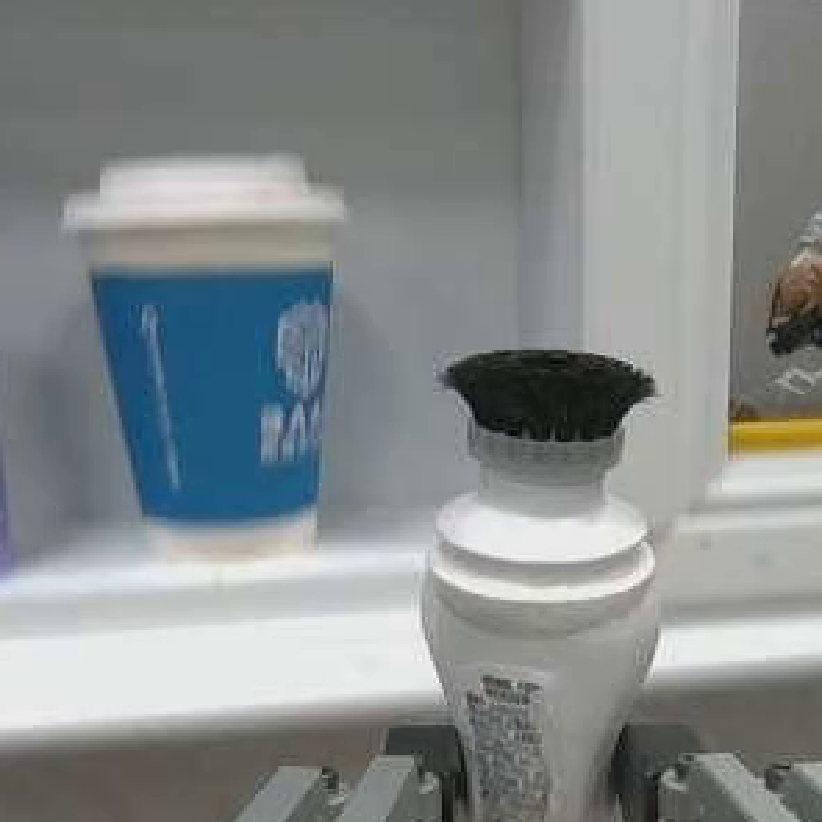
4 cm: is the blue paper cup at (209,248) wider than that? -> Yes
Can you estimate how long the blue paper cup at (209,248) is? -> 12 cm
